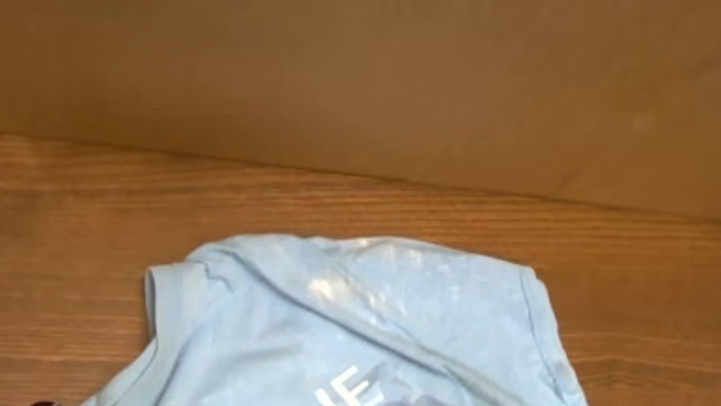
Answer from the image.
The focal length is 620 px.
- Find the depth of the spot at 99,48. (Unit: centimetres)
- roughly 37.2 centimetres
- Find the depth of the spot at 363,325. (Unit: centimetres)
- roughly 45.5 centimetres
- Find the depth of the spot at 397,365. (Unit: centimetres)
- roughly 44.8 centimetres
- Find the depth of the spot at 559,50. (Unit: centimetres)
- roughly 39.2 centimetres
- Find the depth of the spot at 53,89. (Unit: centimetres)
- roughly 40.5 centimetres
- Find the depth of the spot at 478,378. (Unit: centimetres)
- roughly 45.8 centimetres
